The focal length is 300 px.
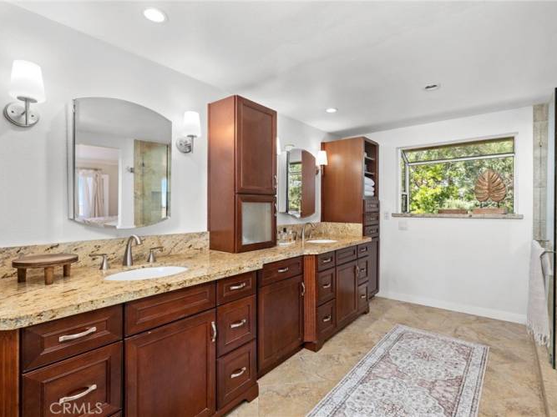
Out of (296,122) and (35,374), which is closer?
(35,374)

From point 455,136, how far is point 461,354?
7.97 feet

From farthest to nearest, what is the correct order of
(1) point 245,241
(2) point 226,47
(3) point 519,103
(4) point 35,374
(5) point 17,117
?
(3) point 519,103, (1) point 245,241, (2) point 226,47, (5) point 17,117, (4) point 35,374

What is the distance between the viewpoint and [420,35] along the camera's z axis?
6.00ft

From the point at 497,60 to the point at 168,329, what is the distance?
2795mm

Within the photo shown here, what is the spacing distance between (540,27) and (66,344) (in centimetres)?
294

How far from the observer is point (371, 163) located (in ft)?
13.4

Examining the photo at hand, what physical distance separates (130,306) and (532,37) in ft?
9.10

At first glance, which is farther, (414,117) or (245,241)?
(414,117)

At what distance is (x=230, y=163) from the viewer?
241cm

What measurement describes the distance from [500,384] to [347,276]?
1.43 metres

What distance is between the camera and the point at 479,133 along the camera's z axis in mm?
3331

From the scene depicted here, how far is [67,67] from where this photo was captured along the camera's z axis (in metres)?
1.84

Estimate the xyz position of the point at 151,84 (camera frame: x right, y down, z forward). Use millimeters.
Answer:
(-937, -921, 2243)

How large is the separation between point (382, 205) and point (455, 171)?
997 mm

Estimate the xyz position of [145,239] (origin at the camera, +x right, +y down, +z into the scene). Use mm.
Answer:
(-945, 224, 2165)

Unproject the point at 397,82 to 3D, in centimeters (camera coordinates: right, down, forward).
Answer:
(103, -110, 252)

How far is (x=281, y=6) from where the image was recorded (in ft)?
5.27

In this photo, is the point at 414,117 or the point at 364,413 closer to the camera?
the point at 364,413

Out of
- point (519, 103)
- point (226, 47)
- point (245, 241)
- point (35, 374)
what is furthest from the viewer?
point (519, 103)

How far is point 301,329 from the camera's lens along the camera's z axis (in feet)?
8.37

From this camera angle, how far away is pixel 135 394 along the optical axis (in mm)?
1358

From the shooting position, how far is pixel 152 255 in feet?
6.65
